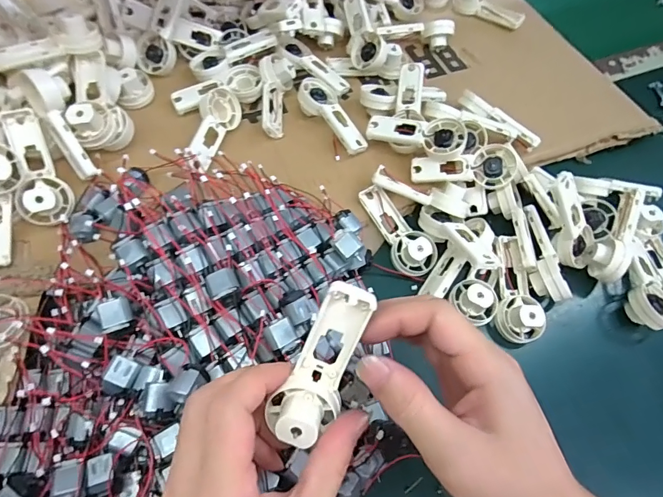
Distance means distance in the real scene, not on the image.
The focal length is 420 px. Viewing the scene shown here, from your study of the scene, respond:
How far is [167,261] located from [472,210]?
0.278 m

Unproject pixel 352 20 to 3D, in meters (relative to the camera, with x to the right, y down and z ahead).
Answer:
(0.024, -0.254, 0.471)

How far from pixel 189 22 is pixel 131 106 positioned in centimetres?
10.7

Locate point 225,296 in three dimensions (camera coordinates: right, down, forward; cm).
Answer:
(-6.8, 3.1, 27.3)

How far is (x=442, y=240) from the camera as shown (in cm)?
38.4

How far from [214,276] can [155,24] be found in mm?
309

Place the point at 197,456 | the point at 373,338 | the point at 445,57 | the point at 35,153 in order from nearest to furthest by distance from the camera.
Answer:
1. the point at 197,456
2. the point at 373,338
3. the point at 35,153
4. the point at 445,57

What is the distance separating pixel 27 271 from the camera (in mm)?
340

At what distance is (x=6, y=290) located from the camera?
0.331m

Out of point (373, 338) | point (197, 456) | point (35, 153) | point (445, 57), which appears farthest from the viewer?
point (445, 57)

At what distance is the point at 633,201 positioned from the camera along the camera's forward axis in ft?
1.275

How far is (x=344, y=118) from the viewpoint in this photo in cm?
42.3

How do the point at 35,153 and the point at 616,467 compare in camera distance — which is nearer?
the point at 35,153

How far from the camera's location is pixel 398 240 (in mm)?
384

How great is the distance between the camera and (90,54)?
0.380 m

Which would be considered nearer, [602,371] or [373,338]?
[373,338]

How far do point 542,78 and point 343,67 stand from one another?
24.8 centimetres

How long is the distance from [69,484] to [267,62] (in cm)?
38.6

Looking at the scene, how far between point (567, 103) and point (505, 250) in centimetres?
23.6

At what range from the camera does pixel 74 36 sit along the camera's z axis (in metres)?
0.370

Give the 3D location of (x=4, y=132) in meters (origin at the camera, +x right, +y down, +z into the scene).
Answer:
(-0.264, -0.093, 0.342)

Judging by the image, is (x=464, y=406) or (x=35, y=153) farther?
(x=35, y=153)

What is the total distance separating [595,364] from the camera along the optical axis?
1.392 ft
